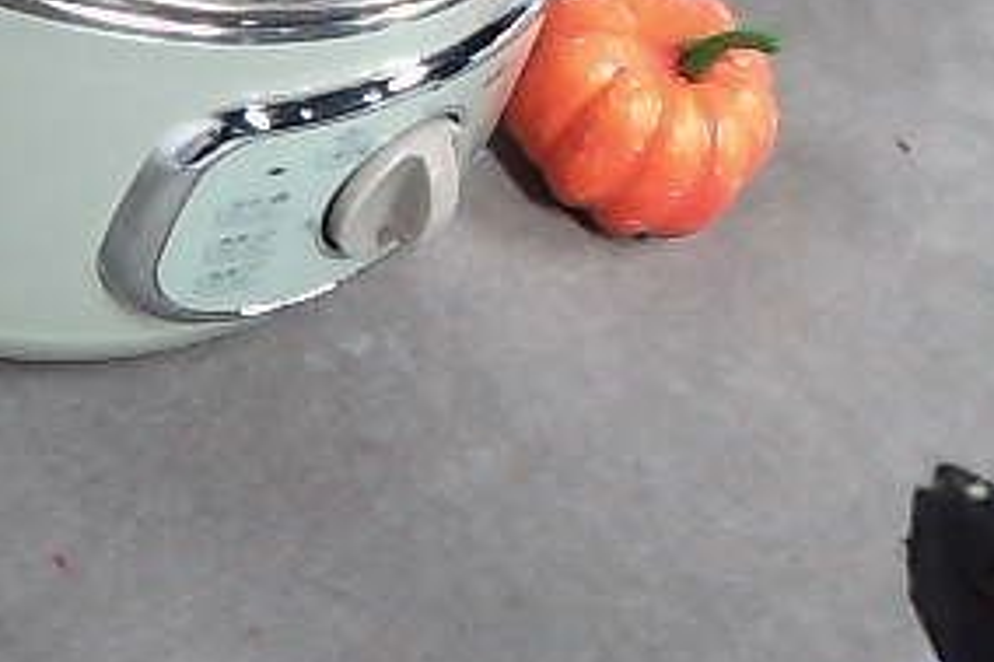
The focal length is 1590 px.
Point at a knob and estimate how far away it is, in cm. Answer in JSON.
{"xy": [397, 201], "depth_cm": 34.7}
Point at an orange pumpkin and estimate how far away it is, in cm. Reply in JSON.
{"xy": [645, 113], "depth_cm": 46.3}
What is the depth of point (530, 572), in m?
0.412
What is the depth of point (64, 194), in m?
0.321
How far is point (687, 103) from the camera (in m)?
0.471
